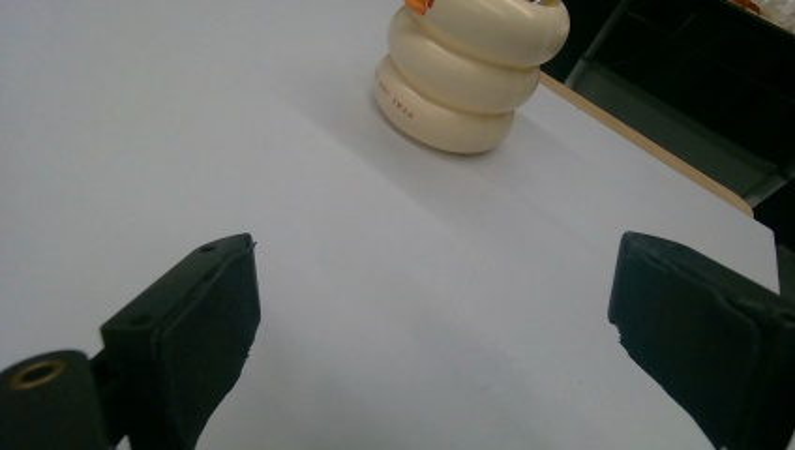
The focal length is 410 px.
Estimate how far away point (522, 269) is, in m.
0.224
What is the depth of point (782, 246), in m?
1.803
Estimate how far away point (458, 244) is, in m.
0.221
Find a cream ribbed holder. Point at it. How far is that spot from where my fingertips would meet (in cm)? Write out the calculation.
Where the fingertips would meet: at (429, 248), depth ≈ 11.2 cm
Cream ribbed holder: at (471, 45), depth ≈ 22.0 cm
Ahead = object depth - fingertip depth = 22.0 - 11.2 = 10.8 cm
Right of the fingertips ≈ 3.2 cm
Down from the fingertips ≈ -10.3 cm
Distance = sqrt(ahead^2 + right^2 + down^2) = sqrt(10.8^2 + 3.2^2 + (-10.3)^2) = 15.3 cm
